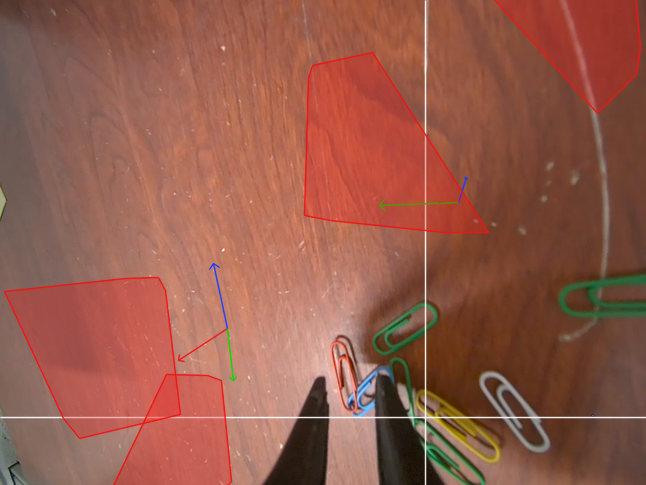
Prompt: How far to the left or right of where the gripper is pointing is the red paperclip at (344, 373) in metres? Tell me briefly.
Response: Probably 0.005 meters to the left.

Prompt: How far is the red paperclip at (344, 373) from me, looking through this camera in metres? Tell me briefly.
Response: Depth: 0.110 meters.

